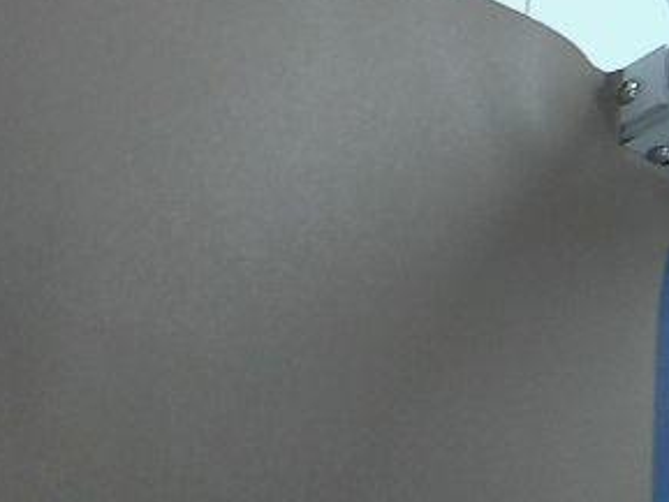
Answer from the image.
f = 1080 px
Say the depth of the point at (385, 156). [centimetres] Its depth is about 32 cm.
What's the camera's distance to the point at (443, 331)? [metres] That's 0.32 m.
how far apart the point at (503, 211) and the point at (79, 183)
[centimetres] Straight line: 14 cm.
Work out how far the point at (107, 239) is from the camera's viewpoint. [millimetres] It's roughly 265 mm from the lens.
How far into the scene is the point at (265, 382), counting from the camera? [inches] 11 in.
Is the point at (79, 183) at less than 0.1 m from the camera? no
